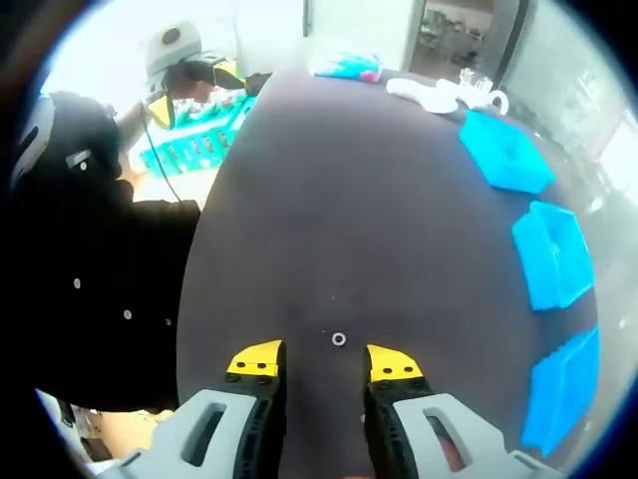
Estimate the distance between the camera and the washer near (339, 339).
=> Approximately 144 millimetres.
Estimate the distance between the camera and pixel (450, 233).
=> Approximately 185 millimetres.
Estimate the distance between the camera and the long dark desk near (379, 200).
=> Approximately 198 millimetres.
Estimate the distance between the camera and pixel (388, 342).
=> Approximately 143 millimetres.
Estimate the distance between the camera and pixel (469, 341).
=> Approximately 141 millimetres.
Estimate the distance between the camera and pixel (394, 194).
=> Approximately 202 millimetres.
